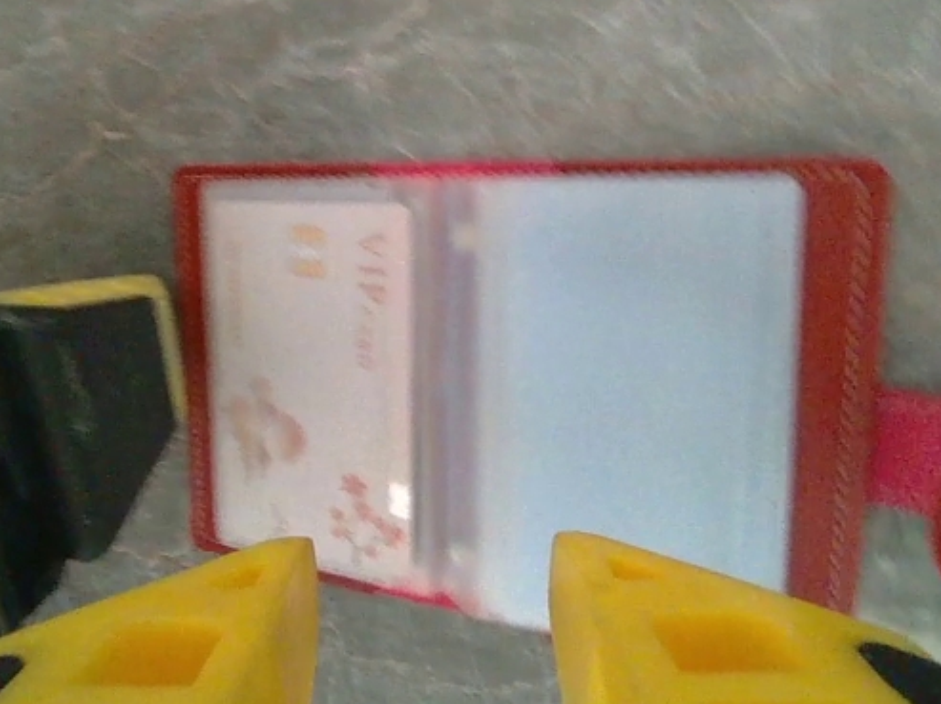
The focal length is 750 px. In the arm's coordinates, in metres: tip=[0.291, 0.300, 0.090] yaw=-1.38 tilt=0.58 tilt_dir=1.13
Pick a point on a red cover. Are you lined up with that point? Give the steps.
Red cover: pixel (846, 187)
Going straight down, the gripper lands at: (590, 416)
Gap right in the image ≈ 0.045 m
Gap up in the image ≈ 0.047 m
Image right, in the arm's axes = (cos(yaw), sin(yaw)) = (cos(-1.38), sin(-1.38)) = (0.190, -0.982)
Image up, in the arm's axes = (-sin(yaw), cos(yaw)) = (0.982, 0.190)
Move = gap right × image right + gap up × image up = 0.045 × (0.190, -0.982) + 0.047 × (0.982, 0.190) = (0.055, -0.035) m
Goal = tip + move = (0.291, 0.300) + (0.055, -0.035) = (0.346, 0.265) m
Distance to move = √(0.055² + (-0.035)²) = 0.065 m
Lined up (within 0.02 m)? 0.065 ≥ 0.02, so no
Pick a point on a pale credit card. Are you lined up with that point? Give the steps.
Pale credit card: pixel (308, 277)
Going straight down, the gripper lands at: (590, 416)
Gap right in the image ≈ -0.070 m
Gap up in the image ≈ 0.026 m
Image right, in the arm's axes = (cos(yaw), sin(yaw)) = (cos(-1.38), sin(-1.38)) = (0.190, -0.982)
Image up, in the arm's axes = (-sin(yaw), cos(yaw)) = (0.982, 0.190)
Move = gap right × image right + gap up × image up = -0.070 × (0.190, -0.982) + 0.026 × (0.982, 0.190) = (0.012, 0.074) m
Goal = tip + move = (0.291, 0.300) + (0.012, 0.074) = (0.303, 0.374) m
Distance to move = √(0.012² + 0.074²) = 0.075 m
Lined up (within 0.02 m)? 0.075 ≥ 0.02, so no
